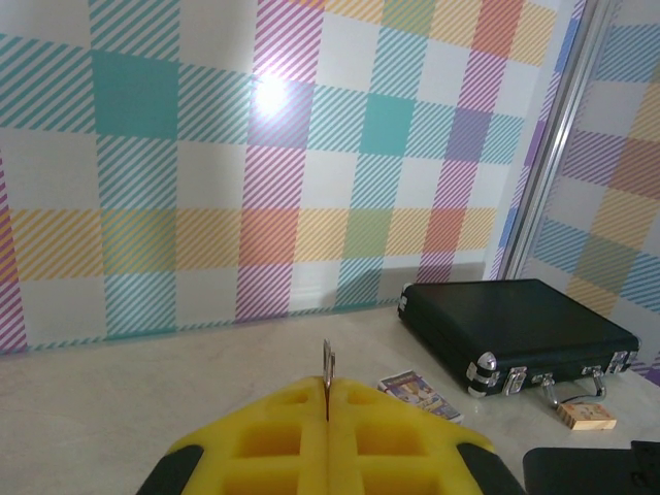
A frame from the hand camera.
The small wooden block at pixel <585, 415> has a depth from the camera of forty-nine centimetres.
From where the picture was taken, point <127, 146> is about forty-seven centimetres away.
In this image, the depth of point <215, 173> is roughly fifty-three centimetres.
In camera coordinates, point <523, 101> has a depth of seventy-three centimetres.
